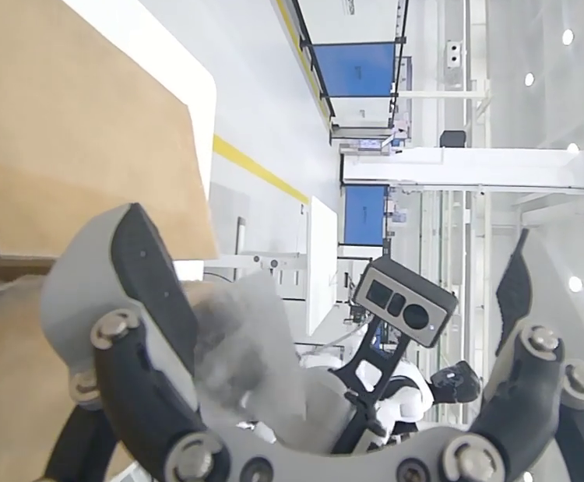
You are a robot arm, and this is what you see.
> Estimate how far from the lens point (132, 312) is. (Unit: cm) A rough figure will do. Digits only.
8
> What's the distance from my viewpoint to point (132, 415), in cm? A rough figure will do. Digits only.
7
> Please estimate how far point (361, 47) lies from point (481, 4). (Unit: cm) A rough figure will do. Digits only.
375
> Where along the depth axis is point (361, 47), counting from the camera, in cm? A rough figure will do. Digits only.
377
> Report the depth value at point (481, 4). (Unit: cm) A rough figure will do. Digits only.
572
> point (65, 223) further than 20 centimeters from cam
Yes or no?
no
